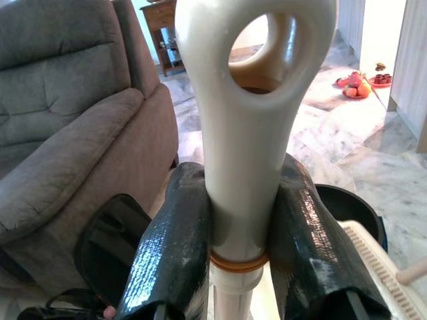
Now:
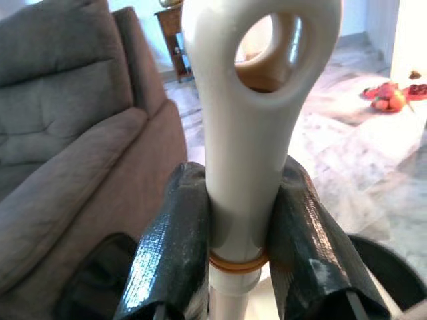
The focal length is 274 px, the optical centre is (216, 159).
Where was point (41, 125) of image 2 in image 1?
[44, 104]
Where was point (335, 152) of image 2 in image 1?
[311, 133]
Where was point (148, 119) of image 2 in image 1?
[144, 99]
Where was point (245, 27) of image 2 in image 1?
on the gripper
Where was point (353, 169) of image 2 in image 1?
[327, 146]
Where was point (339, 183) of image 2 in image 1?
[314, 157]
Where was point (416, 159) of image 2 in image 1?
[379, 136]
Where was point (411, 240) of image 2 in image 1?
[372, 199]
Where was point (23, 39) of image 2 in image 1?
[29, 22]
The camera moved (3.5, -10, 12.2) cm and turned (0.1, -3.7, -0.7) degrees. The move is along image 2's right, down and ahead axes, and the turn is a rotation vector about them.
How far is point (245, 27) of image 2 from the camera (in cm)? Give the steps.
In image 1: it moves with the camera, so can't triangulate
Depth ≈ 7.1 cm
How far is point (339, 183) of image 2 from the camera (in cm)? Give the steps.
In image 1: (314, 157)
Lens distortion: small
With the camera's turn undone = (314, 157) rotated by (-0.1, 3.7, 0.7) degrees = (334, 159)
Parallax in y = 159 − 183 = -24 px
Pixels from centre = 159 − 159 = 0 px
Depth = (focal length × move down − pixels from centre × move ahead) ÷ parallax = (274 × (-10) − 0 × 12.2) ÷ (-24) = (-2740 − 0) ÷ (-24) = -2740 ÷ (-24) = 114.2 cm
